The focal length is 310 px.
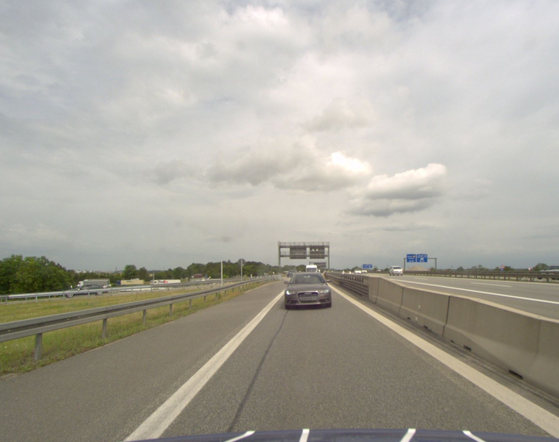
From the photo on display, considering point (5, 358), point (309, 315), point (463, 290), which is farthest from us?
point (463, 290)

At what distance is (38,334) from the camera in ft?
20.0

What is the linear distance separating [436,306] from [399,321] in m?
2.47

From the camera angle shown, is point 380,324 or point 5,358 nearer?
point 5,358

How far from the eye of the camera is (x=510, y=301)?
490 inches

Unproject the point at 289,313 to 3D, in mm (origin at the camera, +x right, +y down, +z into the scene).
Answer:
(423, 3590, 11814)

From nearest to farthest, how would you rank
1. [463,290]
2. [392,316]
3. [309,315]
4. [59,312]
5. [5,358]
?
[5,358] → [392,316] → [309,315] → [59,312] → [463,290]

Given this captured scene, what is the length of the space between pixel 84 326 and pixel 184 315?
206 inches

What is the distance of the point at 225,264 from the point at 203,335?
18453mm

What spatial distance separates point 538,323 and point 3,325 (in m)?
18.0

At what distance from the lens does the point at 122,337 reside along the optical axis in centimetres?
835

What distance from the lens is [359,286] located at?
17.7 m

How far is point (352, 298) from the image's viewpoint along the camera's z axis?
16.5 metres

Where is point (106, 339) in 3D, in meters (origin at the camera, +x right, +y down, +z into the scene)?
(-4.52, 3.13, 8.24)

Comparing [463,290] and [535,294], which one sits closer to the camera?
[535,294]

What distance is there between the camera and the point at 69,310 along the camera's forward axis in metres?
17.5

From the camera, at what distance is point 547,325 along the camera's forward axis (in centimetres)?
738

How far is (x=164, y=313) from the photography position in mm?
13329

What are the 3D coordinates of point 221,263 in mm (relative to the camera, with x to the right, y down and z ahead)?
(-4619, 3578, 25953)

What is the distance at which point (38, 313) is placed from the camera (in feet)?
57.0

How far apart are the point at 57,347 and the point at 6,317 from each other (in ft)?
40.0

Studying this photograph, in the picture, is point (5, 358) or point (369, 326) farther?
point (369, 326)

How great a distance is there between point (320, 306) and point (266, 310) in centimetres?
242
